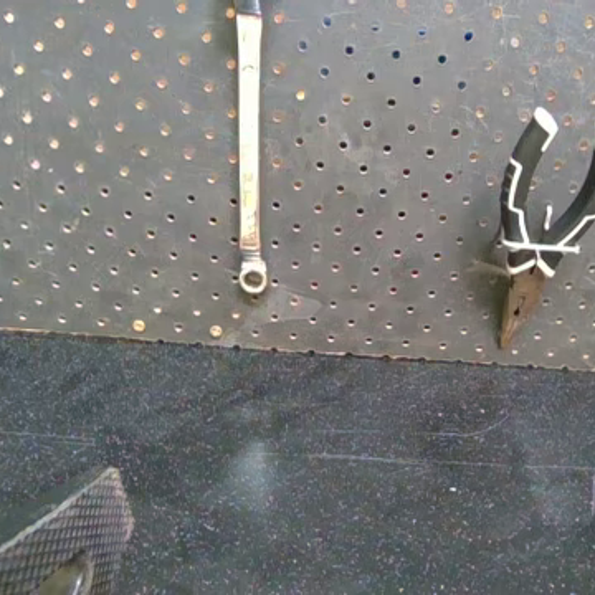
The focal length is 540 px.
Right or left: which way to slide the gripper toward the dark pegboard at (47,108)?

left

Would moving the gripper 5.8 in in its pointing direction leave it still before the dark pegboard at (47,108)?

yep

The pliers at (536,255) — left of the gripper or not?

nope

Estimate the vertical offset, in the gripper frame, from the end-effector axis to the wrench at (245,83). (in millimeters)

up 49 mm

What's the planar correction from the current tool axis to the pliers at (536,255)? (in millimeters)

right 81 mm and down 41 mm

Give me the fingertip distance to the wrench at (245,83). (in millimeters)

258 mm

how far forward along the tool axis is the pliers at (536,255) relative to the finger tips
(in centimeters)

22.3 cm

